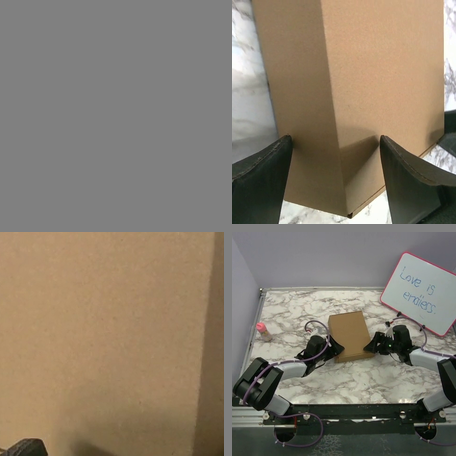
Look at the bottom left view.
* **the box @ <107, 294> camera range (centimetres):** 14.6
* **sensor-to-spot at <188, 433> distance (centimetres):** 12.6
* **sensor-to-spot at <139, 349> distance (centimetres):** 13.8
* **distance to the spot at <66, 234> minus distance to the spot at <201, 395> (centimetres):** 3.4
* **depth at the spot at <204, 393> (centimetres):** 12.6
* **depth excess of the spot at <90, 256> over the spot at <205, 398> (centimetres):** 2.5
